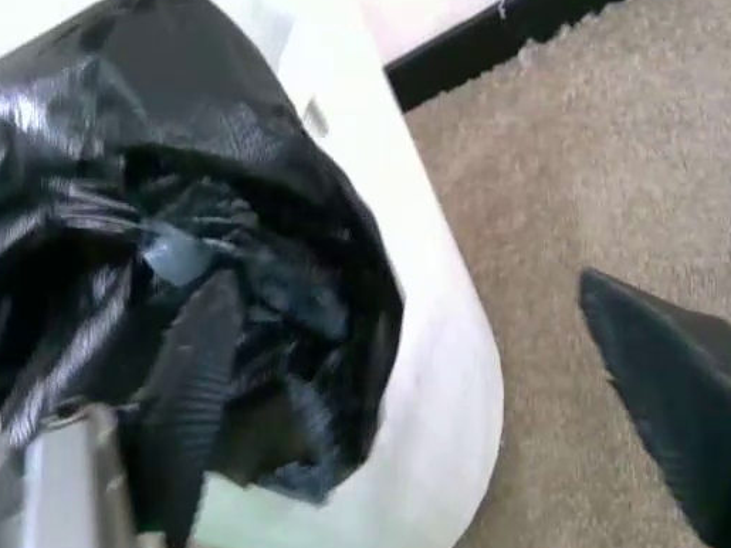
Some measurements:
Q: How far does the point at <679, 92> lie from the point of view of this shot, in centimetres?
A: 36.7cm
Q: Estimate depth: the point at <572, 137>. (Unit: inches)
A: 16.0in
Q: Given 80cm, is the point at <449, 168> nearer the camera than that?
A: yep
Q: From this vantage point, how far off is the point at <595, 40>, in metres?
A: 0.433m
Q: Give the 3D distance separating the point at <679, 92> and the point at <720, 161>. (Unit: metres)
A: 0.062m
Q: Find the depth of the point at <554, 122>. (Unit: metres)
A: 0.423m
